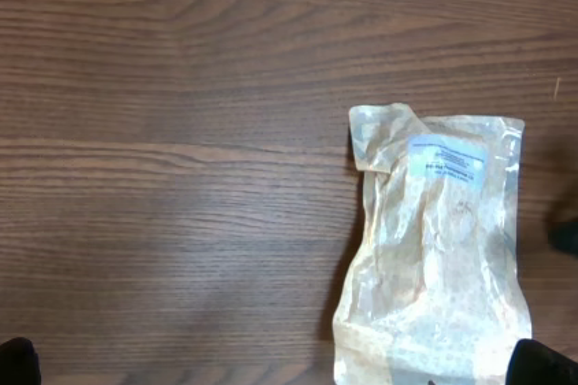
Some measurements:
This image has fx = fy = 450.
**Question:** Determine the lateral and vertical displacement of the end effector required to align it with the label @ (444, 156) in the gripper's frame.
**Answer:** 0.134 m right, 0.040 m down

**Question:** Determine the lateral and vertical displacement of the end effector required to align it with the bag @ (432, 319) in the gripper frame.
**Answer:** 0.117 m right, 0.134 m down

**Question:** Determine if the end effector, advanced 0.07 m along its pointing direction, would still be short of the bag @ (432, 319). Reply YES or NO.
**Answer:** YES

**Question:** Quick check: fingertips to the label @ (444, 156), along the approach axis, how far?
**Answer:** ~0.244 m

